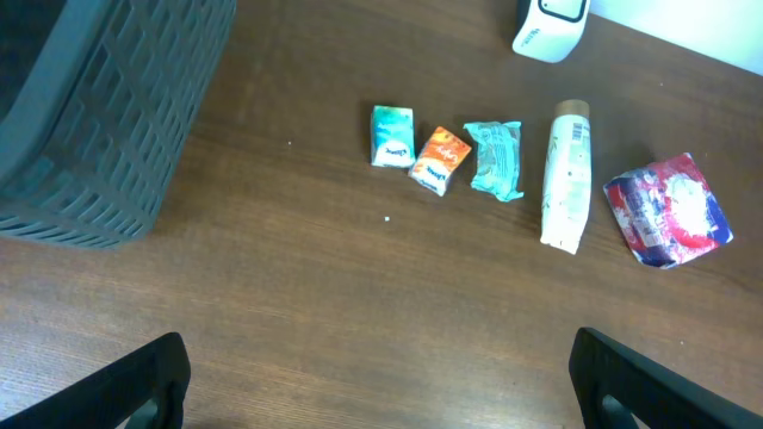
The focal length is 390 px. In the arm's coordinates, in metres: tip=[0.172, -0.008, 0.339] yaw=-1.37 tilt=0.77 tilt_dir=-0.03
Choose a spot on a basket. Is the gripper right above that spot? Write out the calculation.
Basket: at (104, 82)
Spot straight below the gripper: (311, 334)
Gap right in the image ≈ -0.143 m
Gap up in the image ≈ 0.144 m
Image right, in the arm's axes = (cos(yaw), sin(yaw)) = (cos(-1.37), sin(-1.37)) = (0.199, -0.980)
Image up, in the arm's axes = (-sin(yaw), cos(yaw)) = (0.980, 0.199)
Move = gap right * image right + gap up * image up = -0.143 * (0.199, -0.980) + 0.144 * (0.980, 0.199) = (0.113, 0.169) m
Goal = tip + move = (0.172, -0.008) + (0.113, 0.169) = (0.285, 0.161) m
Length of the move = sqrt(0.113^2 + 0.169^2) = 0.203 m
Lined up (within 0.02 m)? 0.203 >= 0.02, so no
